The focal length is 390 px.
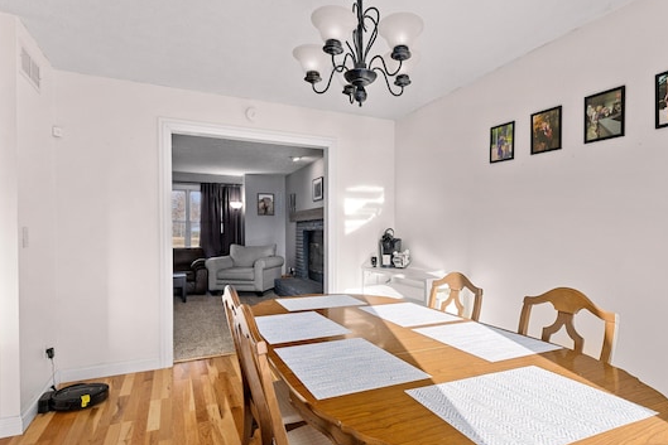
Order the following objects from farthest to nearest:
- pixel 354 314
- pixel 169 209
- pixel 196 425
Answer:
pixel 169 209 → pixel 196 425 → pixel 354 314

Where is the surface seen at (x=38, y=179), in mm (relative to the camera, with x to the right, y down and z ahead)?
(-1959, -288, 2715)

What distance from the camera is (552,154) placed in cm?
251

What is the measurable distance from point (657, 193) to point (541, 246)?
76 centimetres

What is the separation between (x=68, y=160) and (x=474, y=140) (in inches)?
126

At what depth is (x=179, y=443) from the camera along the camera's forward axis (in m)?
2.19

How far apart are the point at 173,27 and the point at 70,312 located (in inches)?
88.4

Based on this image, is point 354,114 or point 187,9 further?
point 354,114

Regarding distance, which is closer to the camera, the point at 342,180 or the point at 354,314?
the point at 354,314

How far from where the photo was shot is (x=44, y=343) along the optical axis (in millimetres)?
2837

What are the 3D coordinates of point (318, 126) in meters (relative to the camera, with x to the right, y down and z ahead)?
(-0.15, -0.98, 4.03)

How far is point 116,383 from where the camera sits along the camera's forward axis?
3061 millimetres

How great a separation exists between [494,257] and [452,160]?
0.98 meters

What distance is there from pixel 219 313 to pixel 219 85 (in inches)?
120

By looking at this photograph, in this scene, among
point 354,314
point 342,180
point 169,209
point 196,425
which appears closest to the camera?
point 354,314

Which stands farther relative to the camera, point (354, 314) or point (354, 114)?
point (354, 114)

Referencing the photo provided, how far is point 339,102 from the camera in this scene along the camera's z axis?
3.78m

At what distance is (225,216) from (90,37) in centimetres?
656

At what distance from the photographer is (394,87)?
11.1 ft

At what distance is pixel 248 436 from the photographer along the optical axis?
5.57 feet

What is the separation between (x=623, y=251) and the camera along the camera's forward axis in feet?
6.79

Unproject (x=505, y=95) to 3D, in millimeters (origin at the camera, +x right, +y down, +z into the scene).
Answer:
(1291, -957, 2880)

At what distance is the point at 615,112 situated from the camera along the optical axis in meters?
2.10
